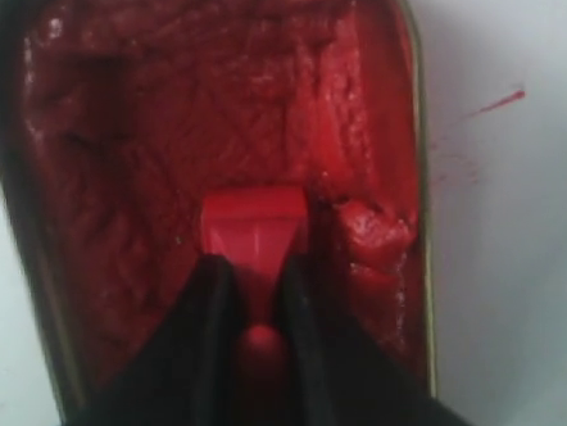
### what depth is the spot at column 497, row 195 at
13.9 cm

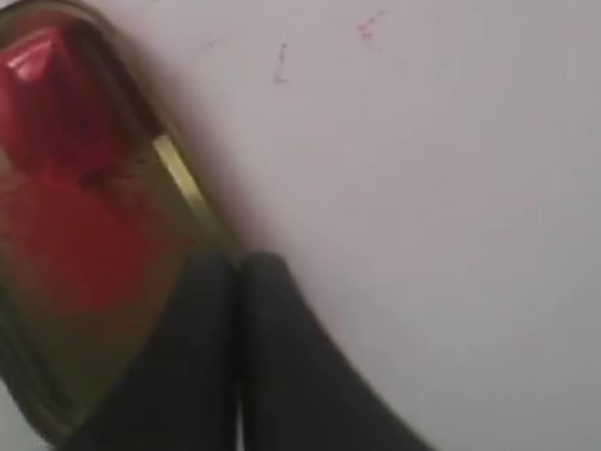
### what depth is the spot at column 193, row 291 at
11.8 cm

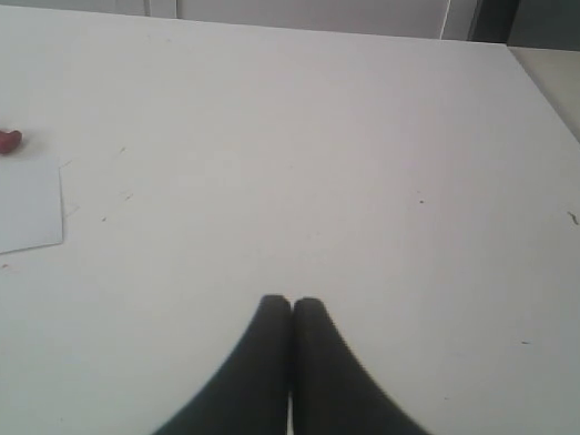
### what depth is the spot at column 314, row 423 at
7.2 cm

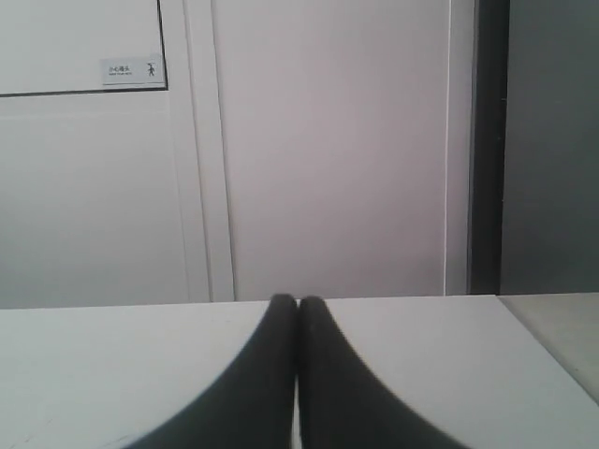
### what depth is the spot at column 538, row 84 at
90.1 cm

